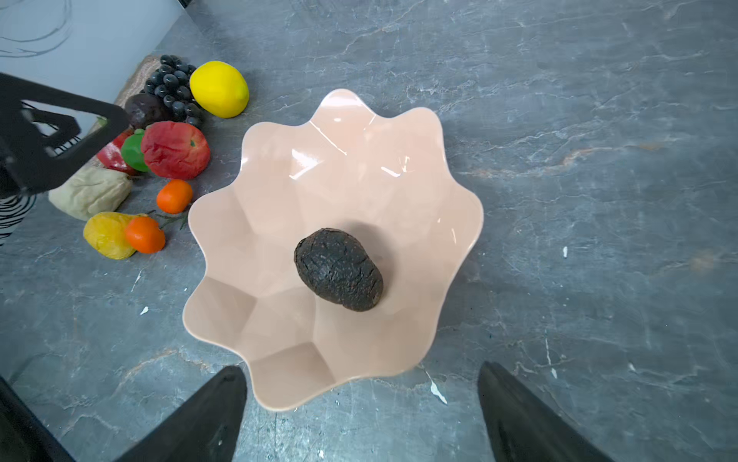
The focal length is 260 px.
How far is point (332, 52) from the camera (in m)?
0.40
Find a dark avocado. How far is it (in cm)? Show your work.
Position in the image: (338, 268)
Edges: (312, 233), (365, 311)
Apparent size = sqrt((365 - 312)^2 + (311 - 233)^2) = 94 px
Actual size: about 7.3 cm
Depth = focal length * actual size / apparent size = 260 * 7.3 / 94 = 20.2 cm
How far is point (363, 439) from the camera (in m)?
0.20
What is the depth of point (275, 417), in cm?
22.4
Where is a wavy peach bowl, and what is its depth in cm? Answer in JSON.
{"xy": [359, 168], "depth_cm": 27.4}
